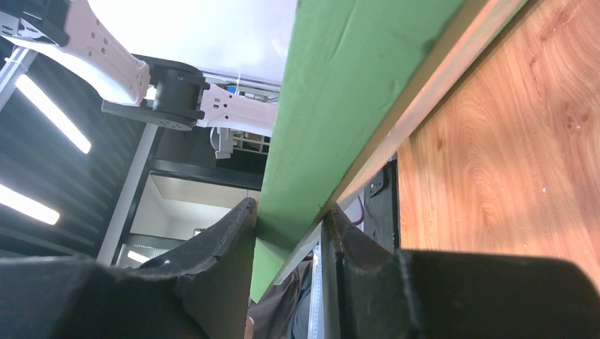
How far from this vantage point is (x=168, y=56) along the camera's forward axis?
87.2 cm

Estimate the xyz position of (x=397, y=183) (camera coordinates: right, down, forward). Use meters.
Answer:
(0.168, 0.026, 0.503)

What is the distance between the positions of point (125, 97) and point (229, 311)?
391 millimetres

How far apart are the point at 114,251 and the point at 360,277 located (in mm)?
4529

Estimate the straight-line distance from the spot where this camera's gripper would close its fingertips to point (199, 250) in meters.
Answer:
0.070

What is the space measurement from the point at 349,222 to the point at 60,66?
344.8cm

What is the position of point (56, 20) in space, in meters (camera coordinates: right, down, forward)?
(-0.199, -0.122, 0.249)

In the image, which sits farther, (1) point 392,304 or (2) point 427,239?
(2) point 427,239

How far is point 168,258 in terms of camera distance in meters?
0.075

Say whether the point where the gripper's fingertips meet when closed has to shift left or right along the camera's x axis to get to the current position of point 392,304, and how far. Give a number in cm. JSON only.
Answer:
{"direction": "right", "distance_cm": 2.0}

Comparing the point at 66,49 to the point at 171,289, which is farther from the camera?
the point at 66,49

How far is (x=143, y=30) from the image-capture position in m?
0.793

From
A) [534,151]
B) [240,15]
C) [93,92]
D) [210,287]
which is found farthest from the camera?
[93,92]

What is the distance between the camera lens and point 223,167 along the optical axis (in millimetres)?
4350

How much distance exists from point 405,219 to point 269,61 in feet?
1.961

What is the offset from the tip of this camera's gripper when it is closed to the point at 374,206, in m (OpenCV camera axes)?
(0.151, 0.054, 0.415)

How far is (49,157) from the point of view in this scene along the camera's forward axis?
8.960 ft

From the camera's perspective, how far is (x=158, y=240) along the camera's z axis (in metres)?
4.076

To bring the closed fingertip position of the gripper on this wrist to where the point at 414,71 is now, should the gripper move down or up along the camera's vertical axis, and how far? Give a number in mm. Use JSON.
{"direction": "up", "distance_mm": 34}

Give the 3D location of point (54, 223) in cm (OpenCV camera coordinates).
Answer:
(-232.0, 53.3, 287.1)

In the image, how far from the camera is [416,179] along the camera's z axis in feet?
1.435

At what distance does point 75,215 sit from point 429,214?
3.858 meters

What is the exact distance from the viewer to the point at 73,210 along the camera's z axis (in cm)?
319.0

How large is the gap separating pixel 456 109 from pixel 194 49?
2.351 feet

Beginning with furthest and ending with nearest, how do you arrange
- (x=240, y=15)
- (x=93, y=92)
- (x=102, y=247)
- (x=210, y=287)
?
(x=102, y=247) > (x=93, y=92) > (x=240, y=15) > (x=210, y=287)

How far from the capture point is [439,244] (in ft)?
1.180

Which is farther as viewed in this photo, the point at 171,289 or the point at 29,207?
the point at 29,207
